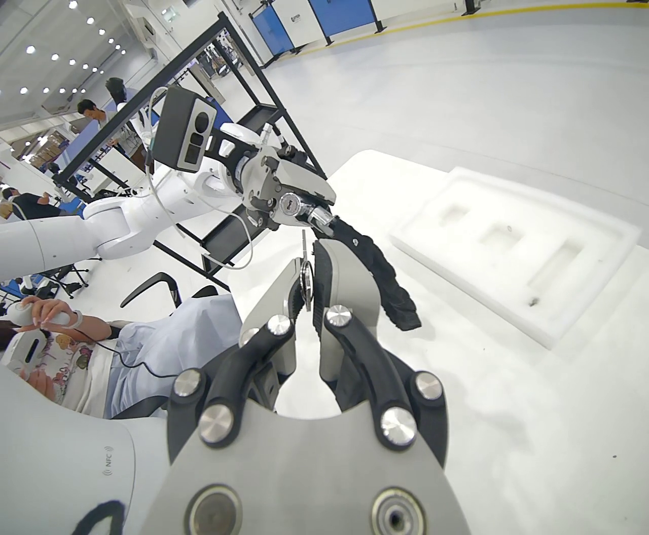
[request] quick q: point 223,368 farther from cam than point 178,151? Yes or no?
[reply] No
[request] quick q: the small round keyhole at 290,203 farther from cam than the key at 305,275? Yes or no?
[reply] Yes
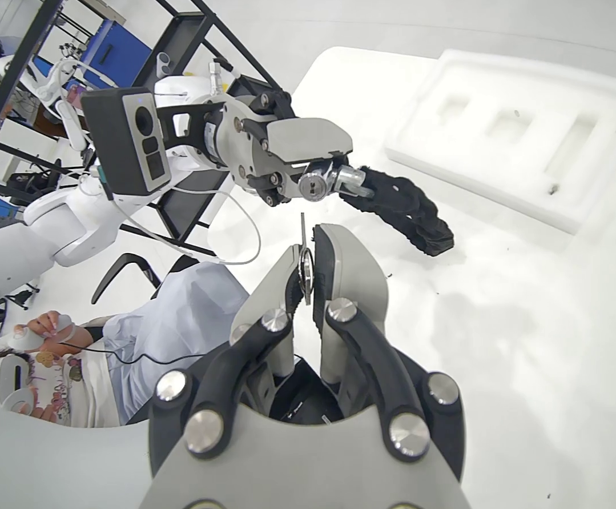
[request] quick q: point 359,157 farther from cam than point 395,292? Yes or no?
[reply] Yes
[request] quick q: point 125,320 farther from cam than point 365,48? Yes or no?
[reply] No
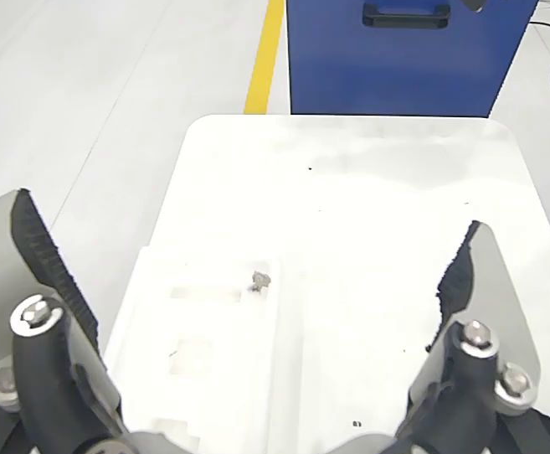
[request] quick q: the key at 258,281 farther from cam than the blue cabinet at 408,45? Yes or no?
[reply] No
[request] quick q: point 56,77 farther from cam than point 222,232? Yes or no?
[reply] Yes
